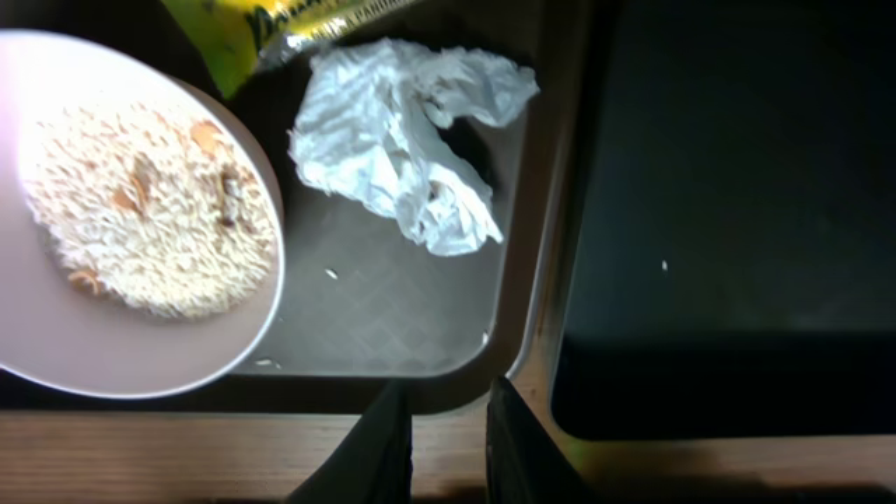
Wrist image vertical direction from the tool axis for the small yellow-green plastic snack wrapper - Up
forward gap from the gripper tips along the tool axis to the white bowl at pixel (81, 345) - 66 millimetres
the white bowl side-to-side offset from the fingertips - 136 millimetres left
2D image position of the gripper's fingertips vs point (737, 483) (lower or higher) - Higher
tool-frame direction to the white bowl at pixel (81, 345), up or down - Down
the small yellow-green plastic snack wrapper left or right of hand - Left
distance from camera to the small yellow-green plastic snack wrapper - 153 millimetres
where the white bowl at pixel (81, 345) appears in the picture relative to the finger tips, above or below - Above
